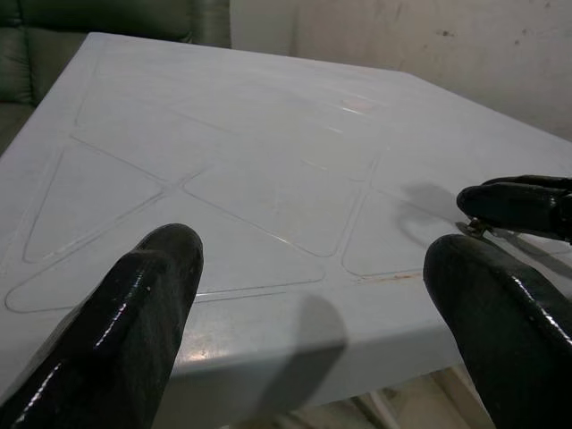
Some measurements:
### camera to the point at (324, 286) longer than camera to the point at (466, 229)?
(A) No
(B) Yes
(A)

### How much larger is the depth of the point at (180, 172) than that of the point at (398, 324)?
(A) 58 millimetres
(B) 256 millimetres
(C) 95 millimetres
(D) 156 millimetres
(C)

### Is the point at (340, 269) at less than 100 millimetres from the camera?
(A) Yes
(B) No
(B)

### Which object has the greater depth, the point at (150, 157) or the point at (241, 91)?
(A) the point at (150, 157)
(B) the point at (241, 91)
(B)

